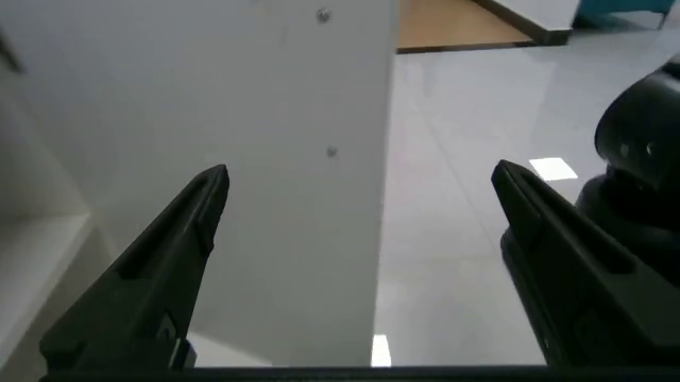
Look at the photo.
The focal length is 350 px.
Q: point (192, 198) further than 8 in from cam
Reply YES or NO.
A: NO
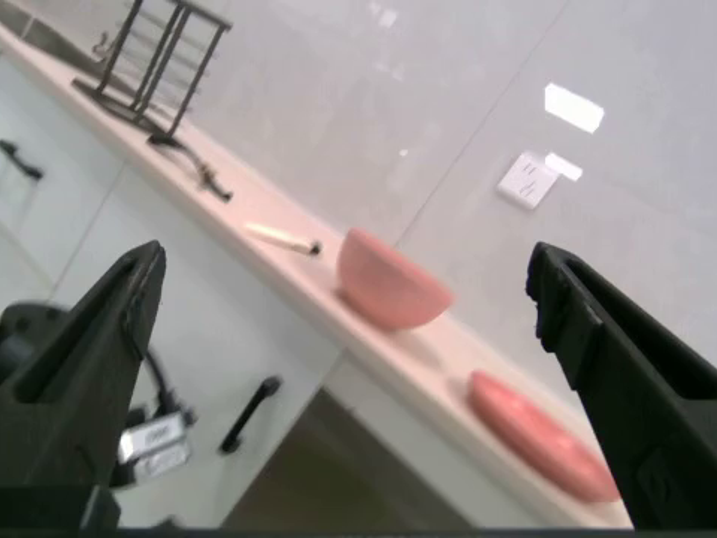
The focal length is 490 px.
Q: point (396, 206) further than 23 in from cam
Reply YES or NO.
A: YES
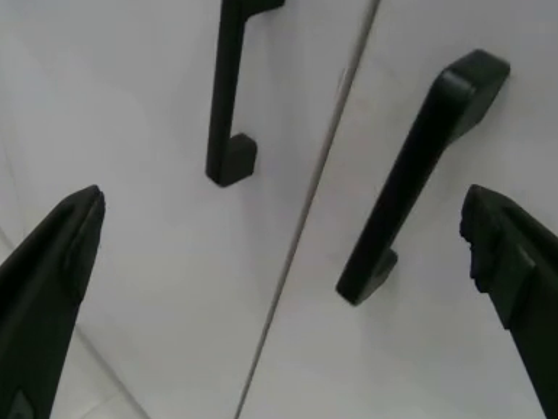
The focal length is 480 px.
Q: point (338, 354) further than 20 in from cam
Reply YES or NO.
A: NO
